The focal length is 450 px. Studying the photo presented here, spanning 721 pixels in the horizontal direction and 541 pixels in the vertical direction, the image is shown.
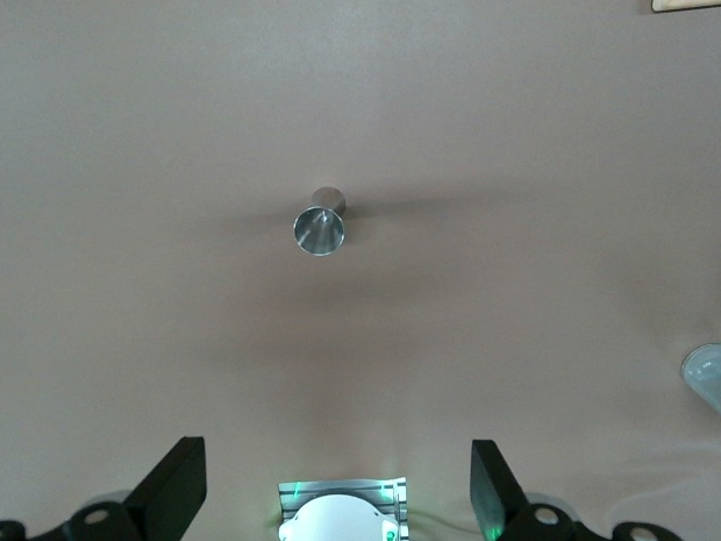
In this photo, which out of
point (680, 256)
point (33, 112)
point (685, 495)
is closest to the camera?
point (33, 112)

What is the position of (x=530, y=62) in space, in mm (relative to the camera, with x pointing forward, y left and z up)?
(479, -183, 224)

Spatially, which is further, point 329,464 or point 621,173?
point 329,464

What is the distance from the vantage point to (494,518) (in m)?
0.119

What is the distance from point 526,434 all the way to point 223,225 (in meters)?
0.517

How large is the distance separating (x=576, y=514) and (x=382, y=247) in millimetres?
551

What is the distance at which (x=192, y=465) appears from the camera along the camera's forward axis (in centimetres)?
14.0

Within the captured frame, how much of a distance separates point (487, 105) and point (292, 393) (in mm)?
449

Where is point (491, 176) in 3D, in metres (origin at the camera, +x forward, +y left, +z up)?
(0.523, -0.153, 0.110)

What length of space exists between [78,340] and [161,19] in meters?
0.416

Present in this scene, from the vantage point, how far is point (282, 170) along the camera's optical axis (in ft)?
1.718

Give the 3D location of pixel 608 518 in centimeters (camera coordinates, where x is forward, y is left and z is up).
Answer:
(71.0, -40.2, -40.1)

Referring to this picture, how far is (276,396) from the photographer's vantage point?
634 mm

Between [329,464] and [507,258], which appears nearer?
[507,258]

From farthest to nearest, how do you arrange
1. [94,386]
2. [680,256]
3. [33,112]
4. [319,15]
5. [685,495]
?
[685,495], [94,386], [680,256], [33,112], [319,15]

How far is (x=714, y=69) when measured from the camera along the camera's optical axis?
1.570 feet

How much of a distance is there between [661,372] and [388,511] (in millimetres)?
456

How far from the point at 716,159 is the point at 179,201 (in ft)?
2.071

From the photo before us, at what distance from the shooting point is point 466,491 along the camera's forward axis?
69.3 cm

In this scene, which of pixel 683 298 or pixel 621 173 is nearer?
pixel 621 173

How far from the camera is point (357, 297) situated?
579mm

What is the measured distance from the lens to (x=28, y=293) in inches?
22.89

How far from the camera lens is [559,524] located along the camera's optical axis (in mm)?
98
